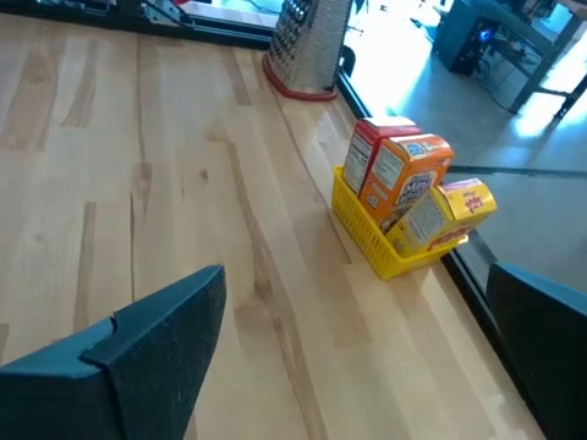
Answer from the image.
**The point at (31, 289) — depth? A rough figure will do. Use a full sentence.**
Measured from the camera, the point at (31, 289) is 36 cm away.

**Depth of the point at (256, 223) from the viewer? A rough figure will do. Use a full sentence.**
The camera is separated from the point at (256, 223) by 47 cm.

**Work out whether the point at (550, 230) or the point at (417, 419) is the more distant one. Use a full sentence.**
Between the point at (550, 230) and the point at (417, 419), the greater distance from the camera belongs to the point at (550, 230).

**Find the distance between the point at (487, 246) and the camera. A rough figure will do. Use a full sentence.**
In camera coordinates, the point at (487, 246) has a depth of 185 cm.

